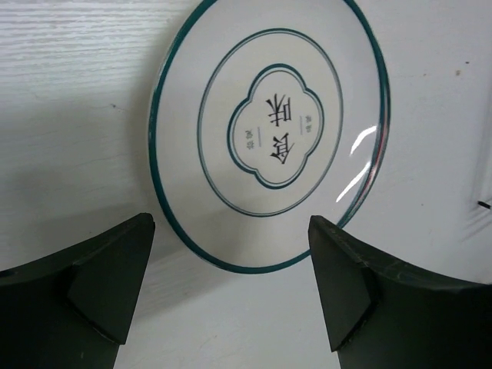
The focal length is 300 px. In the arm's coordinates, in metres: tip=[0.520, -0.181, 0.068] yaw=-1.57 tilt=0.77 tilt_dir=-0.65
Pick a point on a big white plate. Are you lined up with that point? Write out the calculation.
Big white plate: at (269, 126)
Spot straight below the gripper: (191, 193)
Error right in the picture ≈ 0.057 m
Error up in the picture ≈ 0.039 m
Picture right, in the arm's axes = (cos(yaw), sin(yaw)) = (cos(-1.57), sin(-1.57)) = (0.001, -1.000)
Picture up, in the arm's axes = (-sin(yaw), cos(yaw)) = (1.000, 0.001)
Move = error right × picture right + error up × picture up = 0.057 × (0.001, -1.000) + 0.039 × (1.000, 0.001) = (0.039, -0.057) m
Target = tip + move = (0.520, -0.181) + (0.039, -0.057) = (0.559, -0.238) m
Distance to move = √(0.039² + (-0.057)²) = 0.069 m
Lined up (within 0.02 m)? 0.069 ≥ 0.02, so no
